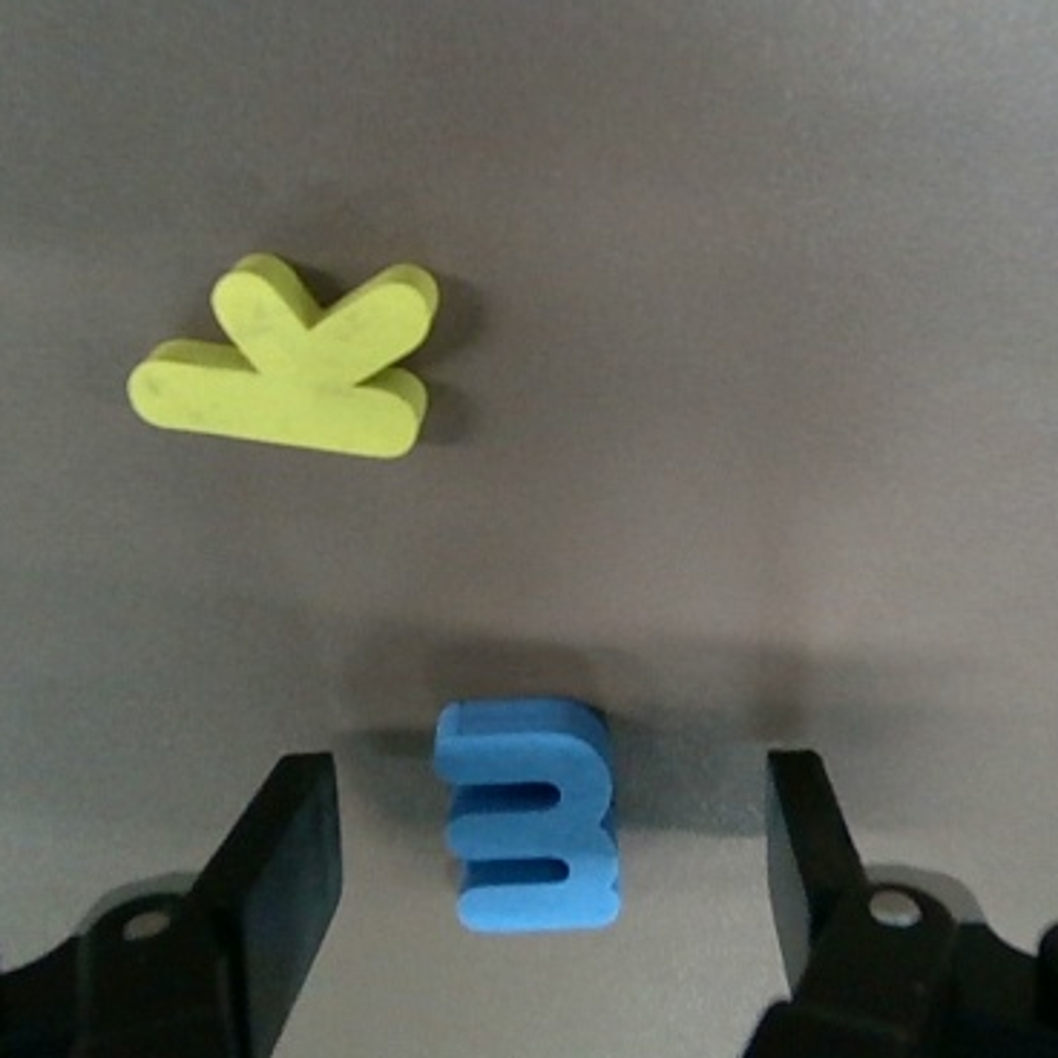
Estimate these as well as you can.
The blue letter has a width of 0.022 metres.
